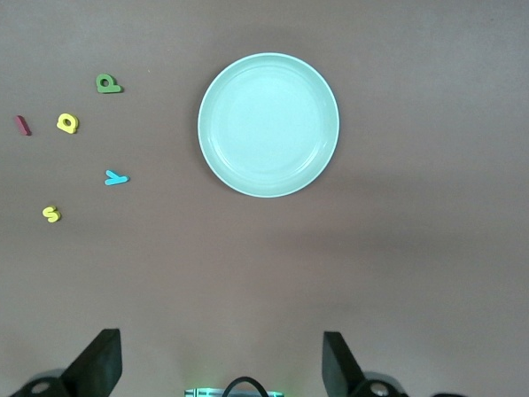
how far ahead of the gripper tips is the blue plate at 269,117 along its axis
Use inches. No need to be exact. 14 inches.
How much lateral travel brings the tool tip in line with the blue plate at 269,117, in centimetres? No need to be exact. Right: 5 centimetres.
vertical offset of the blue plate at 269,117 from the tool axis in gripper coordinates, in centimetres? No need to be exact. Up: 16 centimetres.
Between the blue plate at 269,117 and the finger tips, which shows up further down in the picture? The finger tips.
